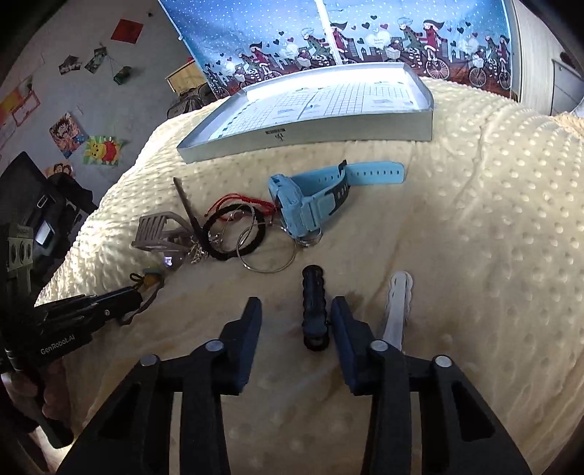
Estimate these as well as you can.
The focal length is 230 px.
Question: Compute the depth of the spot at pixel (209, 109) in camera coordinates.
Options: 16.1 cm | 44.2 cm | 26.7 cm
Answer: 44.2 cm

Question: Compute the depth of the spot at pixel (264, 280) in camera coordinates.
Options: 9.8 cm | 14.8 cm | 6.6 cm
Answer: 14.8 cm

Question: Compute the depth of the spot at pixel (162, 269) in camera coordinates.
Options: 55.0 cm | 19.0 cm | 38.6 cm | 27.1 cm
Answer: 19.0 cm

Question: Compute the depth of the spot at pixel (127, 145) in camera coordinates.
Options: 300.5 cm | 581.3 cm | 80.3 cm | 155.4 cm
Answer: 155.4 cm

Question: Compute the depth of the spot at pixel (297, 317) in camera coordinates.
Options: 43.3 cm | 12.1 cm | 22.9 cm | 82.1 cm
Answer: 12.1 cm

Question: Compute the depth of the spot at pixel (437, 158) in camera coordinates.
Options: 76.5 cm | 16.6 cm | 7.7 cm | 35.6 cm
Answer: 16.6 cm

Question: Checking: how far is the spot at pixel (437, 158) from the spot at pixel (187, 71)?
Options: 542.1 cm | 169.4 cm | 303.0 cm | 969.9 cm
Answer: 169.4 cm

